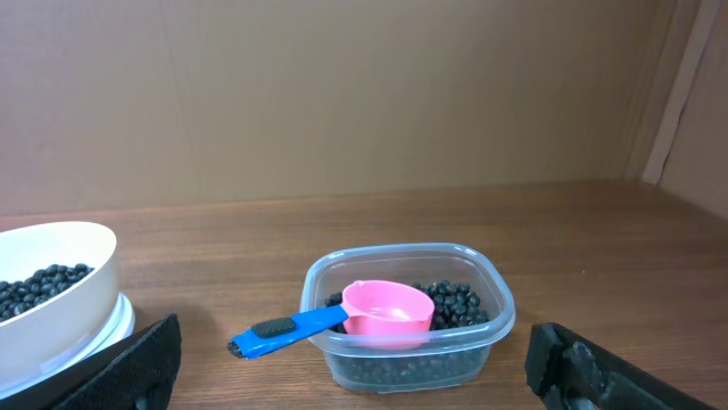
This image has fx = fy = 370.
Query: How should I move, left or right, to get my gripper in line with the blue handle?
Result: left
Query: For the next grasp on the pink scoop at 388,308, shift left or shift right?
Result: right
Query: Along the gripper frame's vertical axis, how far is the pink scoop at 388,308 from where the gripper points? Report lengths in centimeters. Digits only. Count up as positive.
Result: -13.4
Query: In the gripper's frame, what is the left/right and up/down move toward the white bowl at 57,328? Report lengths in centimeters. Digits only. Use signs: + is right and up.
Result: -22.5, -12.4
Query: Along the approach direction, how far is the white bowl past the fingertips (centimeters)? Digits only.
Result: 13.4
